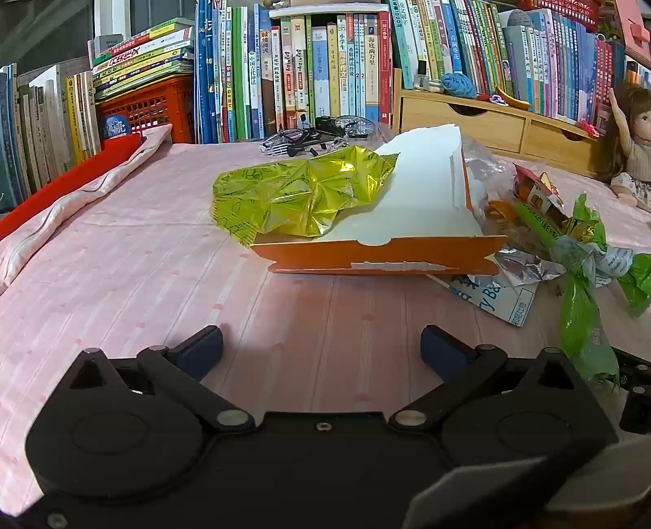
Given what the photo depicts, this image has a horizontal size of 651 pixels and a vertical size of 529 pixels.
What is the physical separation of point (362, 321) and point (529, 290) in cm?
12.3

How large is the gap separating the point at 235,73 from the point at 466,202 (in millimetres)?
471

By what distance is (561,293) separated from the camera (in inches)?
6.73

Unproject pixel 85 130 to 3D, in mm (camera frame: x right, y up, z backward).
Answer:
(-463, 248, -419)

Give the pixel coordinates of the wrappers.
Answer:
(570, 252)

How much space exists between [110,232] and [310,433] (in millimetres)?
294

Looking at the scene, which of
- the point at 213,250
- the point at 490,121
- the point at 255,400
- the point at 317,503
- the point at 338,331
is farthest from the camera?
the point at 490,121

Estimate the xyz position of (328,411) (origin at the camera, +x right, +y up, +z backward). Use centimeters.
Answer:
(0.3, -6.8, -12.3)

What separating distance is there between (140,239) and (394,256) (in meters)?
0.22

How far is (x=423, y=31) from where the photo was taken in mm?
420

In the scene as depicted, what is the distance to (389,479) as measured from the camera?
4.1 cm

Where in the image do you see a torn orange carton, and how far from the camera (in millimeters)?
(383, 252), 155 millimeters

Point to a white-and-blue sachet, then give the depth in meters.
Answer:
(496, 301), 0.171 meters

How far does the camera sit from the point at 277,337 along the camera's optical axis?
157mm

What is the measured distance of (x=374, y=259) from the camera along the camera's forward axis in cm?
16.1

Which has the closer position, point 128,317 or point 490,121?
point 128,317

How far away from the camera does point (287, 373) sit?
5.49 inches

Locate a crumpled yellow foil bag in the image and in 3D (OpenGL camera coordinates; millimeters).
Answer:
(301, 191), at (-14, 43, -198)

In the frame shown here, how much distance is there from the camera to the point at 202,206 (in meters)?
0.29

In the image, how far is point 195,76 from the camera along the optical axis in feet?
1.47
